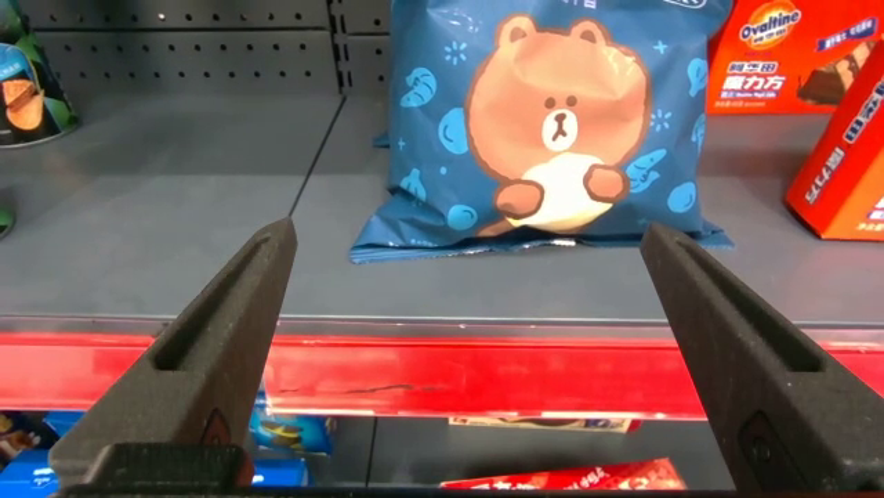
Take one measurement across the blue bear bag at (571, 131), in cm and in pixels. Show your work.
Real size ≈ 16.1 cm
Opposite edges: (388, 131), (703, 131)
Size in the image = 703 − 388 = 315 px
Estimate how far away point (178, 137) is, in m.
0.379
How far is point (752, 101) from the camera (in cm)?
39.2
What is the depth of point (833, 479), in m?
0.063
